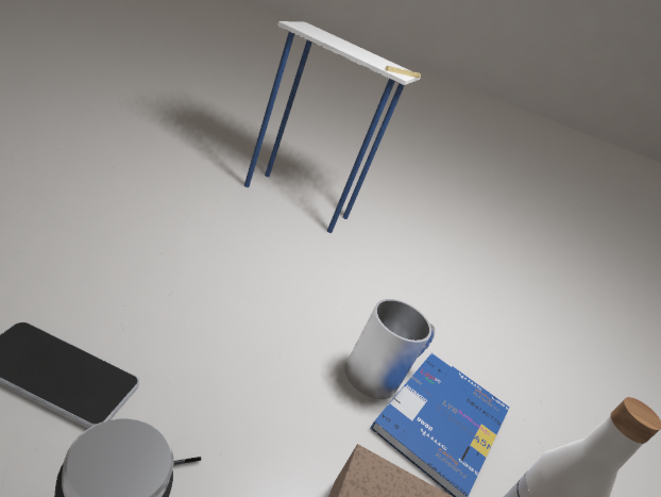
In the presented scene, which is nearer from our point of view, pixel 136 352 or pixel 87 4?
pixel 136 352

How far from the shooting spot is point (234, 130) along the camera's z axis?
1.180 metres

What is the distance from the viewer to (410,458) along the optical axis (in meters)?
0.567

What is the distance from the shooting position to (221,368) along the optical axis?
1.903 ft

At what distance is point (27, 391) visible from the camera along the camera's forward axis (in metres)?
0.467

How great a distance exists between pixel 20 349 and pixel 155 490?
28.4 centimetres

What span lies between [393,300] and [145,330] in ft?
0.994

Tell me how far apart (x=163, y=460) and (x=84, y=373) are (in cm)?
22.7

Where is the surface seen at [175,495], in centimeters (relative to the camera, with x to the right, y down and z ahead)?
(-13.8, 21.9, 44.5)

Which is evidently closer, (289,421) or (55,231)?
(289,421)

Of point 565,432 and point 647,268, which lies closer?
point 565,432

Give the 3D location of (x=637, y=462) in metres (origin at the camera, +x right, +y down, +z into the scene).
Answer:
(0.429, 0.299, 0.701)

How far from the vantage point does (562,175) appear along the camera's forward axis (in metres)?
1.967

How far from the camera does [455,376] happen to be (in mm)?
696

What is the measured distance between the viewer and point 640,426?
376 millimetres

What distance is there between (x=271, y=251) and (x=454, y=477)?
16.90 inches

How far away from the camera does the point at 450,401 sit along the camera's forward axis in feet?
2.130
